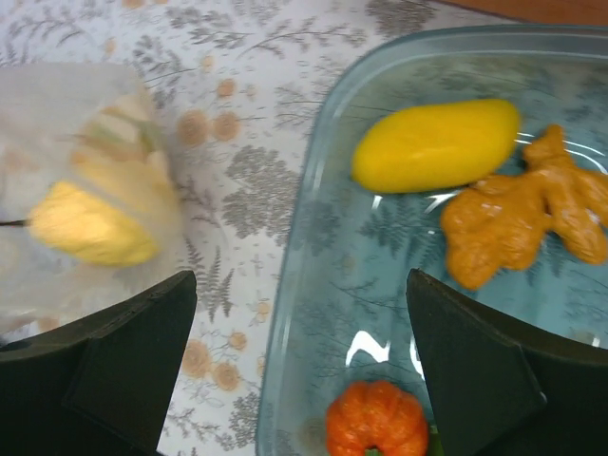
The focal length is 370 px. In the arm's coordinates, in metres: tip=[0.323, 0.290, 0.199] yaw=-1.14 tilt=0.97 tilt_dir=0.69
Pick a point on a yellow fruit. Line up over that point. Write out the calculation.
Yellow fruit: at (433, 146)
Spot straight below the gripper: (378, 264)
Offset right in the image ≈ 0.048 m
Offset up in the image ≈ 0.081 m
Image right, in the arm's axes = (cos(yaw), sin(yaw)) = (cos(-1.14), sin(-1.14)) = (0.418, -0.909)
Image up, in the arm's axes = (-sin(yaw), cos(yaw)) = (0.909, 0.418)
Move = offset right × image right + offset up × image up = 0.048 × (0.418, -0.909) + 0.081 × (0.909, 0.418) = (0.094, -0.010) m
Goal = tip + move = (0.323, 0.290) + (0.094, -0.010) = (0.417, 0.280) m
Distance to move = √(0.094² + (-0.010)²) = 0.095 m
Lined up before moving (within 0.02 m)? 0.095 ≥ 0.02, so no
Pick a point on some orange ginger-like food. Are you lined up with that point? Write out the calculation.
Orange ginger-like food: at (495, 225)
Spot straight below the gripper: (378, 264)
Offset right in the image ≈ 0.087 m
Offset up in the image ≈ 0.029 m
Image right, in the arm's axes = (cos(yaw), sin(yaw)) = (cos(-1.14), sin(-1.14)) = (0.418, -0.909)
Image up, in the arm's axes = (-sin(yaw), cos(yaw)) = (0.909, 0.418)
Move = offset right × image right + offset up × image up = 0.087 × (0.418, -0.909) + 0.029 × (0.909, 0.418) = (0.063, -0.067) m
Goal = tip + move = (0.323, 0.290) + (0.063, -0.067) = (0.386, 0.223) m
Distance to move = √(0.063² + (-0.067)²) = 0.092 m
Lined up (within 0.02 m)? 0.092 ≥ 0.02, so no
